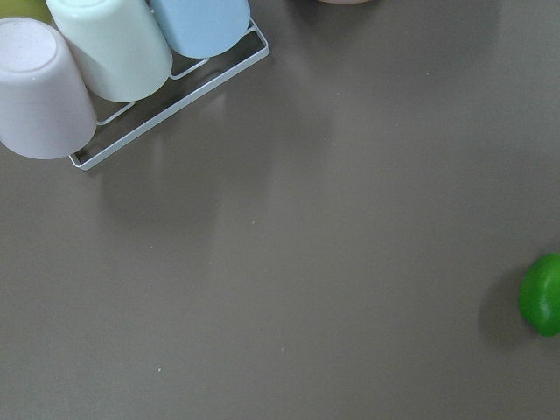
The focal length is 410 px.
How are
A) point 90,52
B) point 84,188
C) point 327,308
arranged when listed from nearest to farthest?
point 90,52 < point 327,308 < point 84,188

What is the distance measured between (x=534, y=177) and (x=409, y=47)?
0.572 feet

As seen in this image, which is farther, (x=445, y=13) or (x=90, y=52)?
(x=445, y=13)

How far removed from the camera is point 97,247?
15.69 inches

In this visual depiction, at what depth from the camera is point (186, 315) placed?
38.7 cm

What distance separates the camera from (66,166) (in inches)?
16.14

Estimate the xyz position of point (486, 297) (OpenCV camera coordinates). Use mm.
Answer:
(191, 79, 377)

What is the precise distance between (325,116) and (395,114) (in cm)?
6.8

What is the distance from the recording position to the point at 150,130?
1.347 ft

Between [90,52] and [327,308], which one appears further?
[327,308]

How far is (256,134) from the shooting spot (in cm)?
40.5

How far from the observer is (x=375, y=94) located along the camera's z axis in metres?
0.404

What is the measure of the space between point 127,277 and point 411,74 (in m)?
0.343

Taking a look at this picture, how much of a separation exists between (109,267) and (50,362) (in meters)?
0.105

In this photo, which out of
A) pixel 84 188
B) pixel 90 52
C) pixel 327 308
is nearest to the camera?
pixel 90 52

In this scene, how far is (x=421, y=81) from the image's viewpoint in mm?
404

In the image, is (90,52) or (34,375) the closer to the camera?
(90,52)

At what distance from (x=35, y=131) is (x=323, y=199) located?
0.245m

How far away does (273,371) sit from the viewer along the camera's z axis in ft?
1.238

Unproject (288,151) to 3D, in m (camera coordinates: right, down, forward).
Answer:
(0.008, -0.060, 0.401)

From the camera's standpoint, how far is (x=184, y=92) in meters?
0.411

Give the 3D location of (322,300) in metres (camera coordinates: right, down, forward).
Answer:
(0.040, 0.083, 0.383)

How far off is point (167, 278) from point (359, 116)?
245mm
